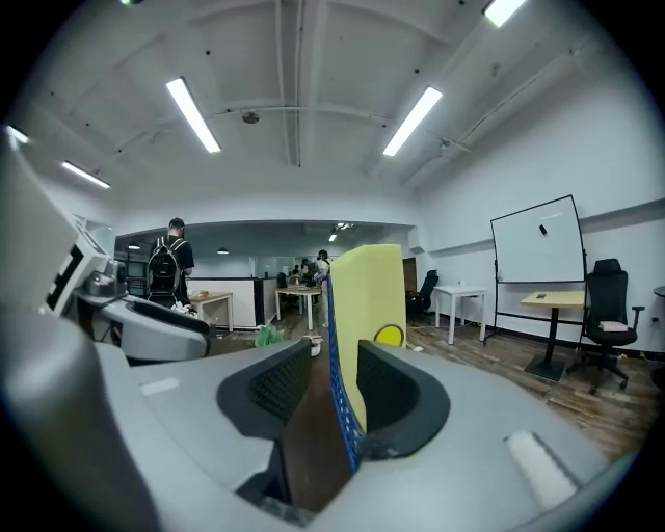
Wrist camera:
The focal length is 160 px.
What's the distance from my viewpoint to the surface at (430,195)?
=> I'd say 289.7 centimeters.
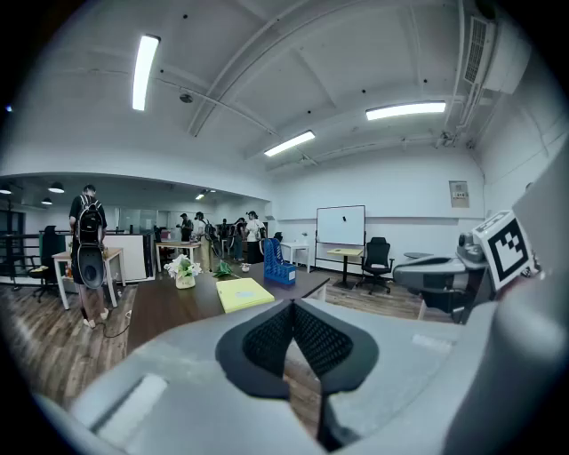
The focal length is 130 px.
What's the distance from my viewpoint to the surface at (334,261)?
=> I'd say 327.9 centimeters.
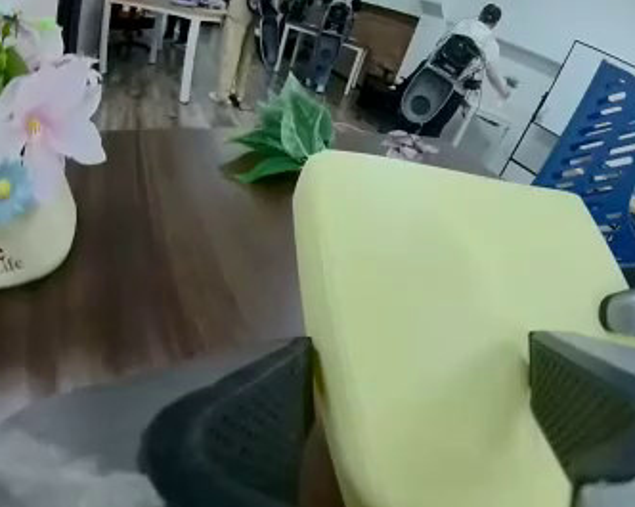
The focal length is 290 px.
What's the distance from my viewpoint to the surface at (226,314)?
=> I'd say 23.2 centimeters.
